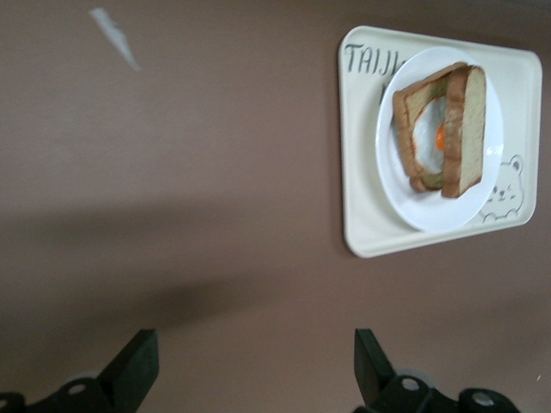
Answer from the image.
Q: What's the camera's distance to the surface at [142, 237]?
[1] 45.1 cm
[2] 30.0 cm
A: 2
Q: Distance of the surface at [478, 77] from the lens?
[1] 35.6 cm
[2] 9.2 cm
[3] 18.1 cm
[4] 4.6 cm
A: 1
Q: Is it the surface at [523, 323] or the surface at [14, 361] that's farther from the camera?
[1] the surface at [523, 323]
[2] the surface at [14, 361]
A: 1
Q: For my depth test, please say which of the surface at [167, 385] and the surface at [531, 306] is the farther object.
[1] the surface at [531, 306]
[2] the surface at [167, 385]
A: 1
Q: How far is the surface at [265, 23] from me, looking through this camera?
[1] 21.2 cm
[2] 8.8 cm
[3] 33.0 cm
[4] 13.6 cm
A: 3
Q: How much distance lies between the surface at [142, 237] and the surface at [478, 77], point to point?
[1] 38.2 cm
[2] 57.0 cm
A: 1
